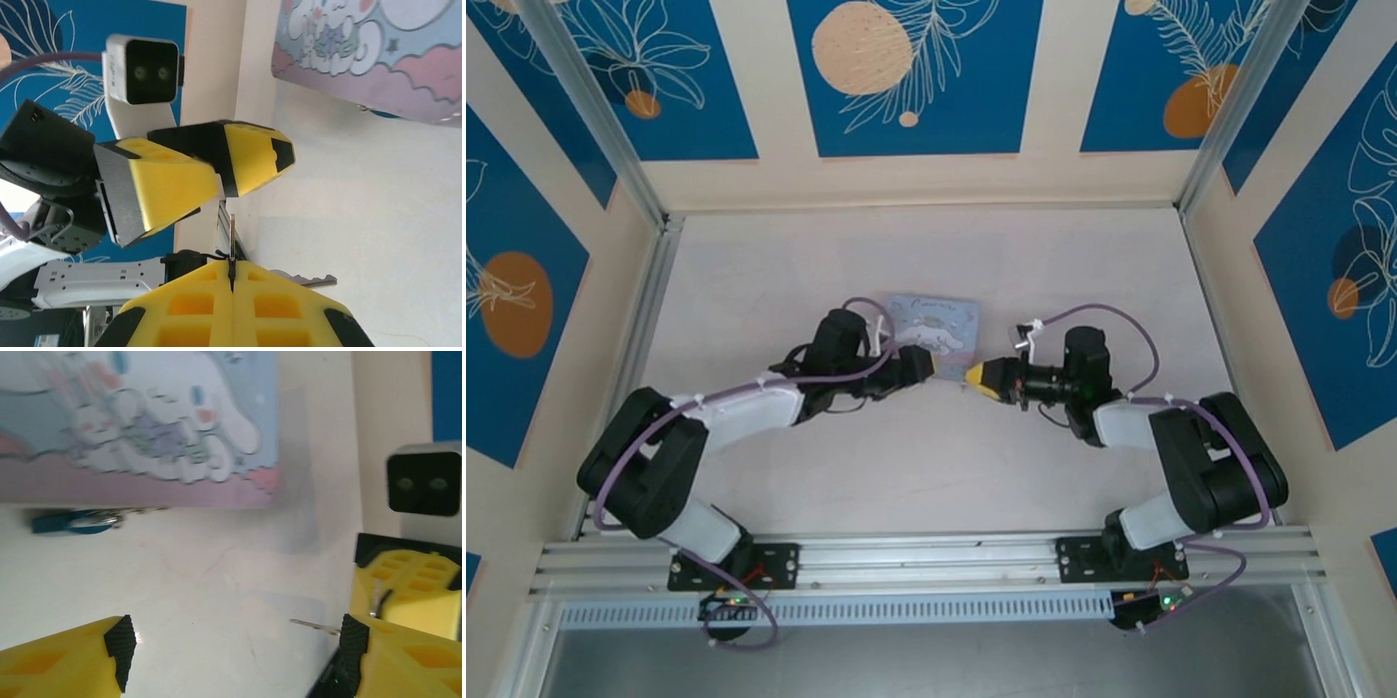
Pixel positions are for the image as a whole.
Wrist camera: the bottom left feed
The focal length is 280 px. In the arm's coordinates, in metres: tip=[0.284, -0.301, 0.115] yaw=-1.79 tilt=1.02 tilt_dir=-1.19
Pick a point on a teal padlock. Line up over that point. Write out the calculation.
Teal padlock: at (63, 522)
Where the gripper would land: (89, 596)
Offset right in the image ≈ -0.018 m
Offset up in the image ≈ 0.039 m
Image right, in the arm's axes = (cos(yaw), sin(yaw)) = (cos(-1.79), sin(-1.79)) = (-0.217, -0.976)
Image up, in the arm's axes = (-sin(yaw), cos(yaw)) = (0.976, -0.217)
Move = offset right * image right + offset up * image up = -0.018 * (-0.217, -0.976) + 0.039 * (0.976, -0.217) = (0.042, 0.009) m
Goal = tip + move = (0.284, -0.301) + (0.042, 0.009) = (0.326, -0.292) m
Length of the move = sqrt(0.042^2 + 0.009^2) = 0.043 m
Lined up before the move (within 0.02 m)? 0.043 >= 0.02, so no
